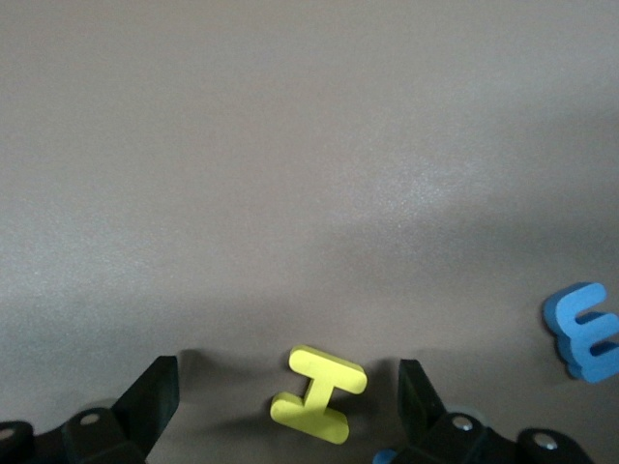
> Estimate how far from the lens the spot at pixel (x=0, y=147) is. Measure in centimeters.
The spot at pixel (x=0, y=147) appears at a camera distance of 15.5 cm.
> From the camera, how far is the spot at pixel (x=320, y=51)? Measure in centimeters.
The spot at pixel (x=320, y=51) is at a depth of 16.4 cm.
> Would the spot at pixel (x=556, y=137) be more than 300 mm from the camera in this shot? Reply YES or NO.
NO
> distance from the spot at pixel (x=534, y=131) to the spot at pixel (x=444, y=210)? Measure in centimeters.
The distance separating the spot at pixel (x=534, y=131) and the spot at pixel (x=444, y=210) is roughly 5.5 cm.
